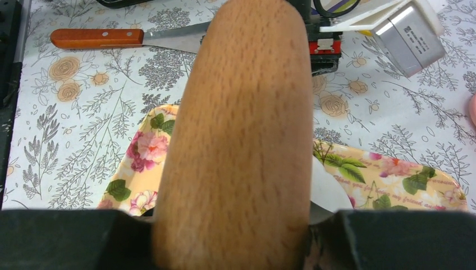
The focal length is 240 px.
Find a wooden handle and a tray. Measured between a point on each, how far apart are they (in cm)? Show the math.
Wooden handle: pixel (68, 39), depth ≈ 30.3 cm
Tray: pixel (385, 182), depth ≈ 21.9 cm
Gap across the image ≈ 38.6 cm
Depth gap = 30.3 - 21.9 = 8.4 cm
Straight-line distance = sqrt(gap across the image^2 + depth gap^2) = sqrt(38.6^2 + 8.4^2) = 39.5 cm
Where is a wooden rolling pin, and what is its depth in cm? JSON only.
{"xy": [232, 210], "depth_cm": 4.3}
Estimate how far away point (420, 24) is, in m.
0.14
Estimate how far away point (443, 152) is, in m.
0.23
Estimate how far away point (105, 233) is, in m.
0.03
